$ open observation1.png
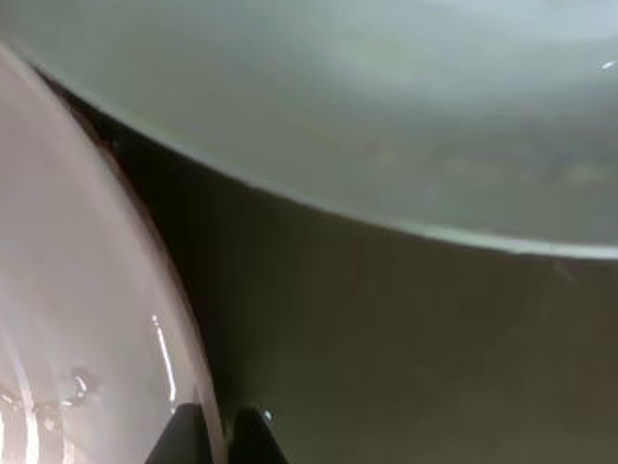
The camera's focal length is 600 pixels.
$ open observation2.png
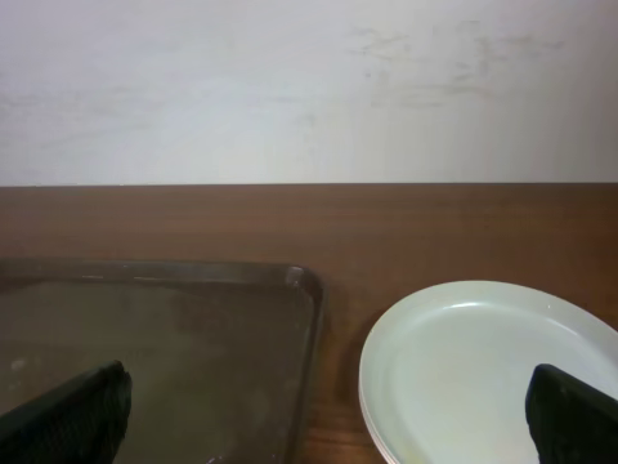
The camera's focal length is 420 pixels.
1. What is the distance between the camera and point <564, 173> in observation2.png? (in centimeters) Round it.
58cm
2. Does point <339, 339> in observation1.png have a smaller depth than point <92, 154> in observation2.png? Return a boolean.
true
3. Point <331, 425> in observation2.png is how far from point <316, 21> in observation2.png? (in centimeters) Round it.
47cm
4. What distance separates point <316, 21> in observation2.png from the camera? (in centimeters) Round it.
52cm
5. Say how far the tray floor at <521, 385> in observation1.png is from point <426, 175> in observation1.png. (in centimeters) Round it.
4cm
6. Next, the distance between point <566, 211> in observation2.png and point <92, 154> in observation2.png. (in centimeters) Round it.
68cm
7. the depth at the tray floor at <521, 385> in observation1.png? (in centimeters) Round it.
10cm
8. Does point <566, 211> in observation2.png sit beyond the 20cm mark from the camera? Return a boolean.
true
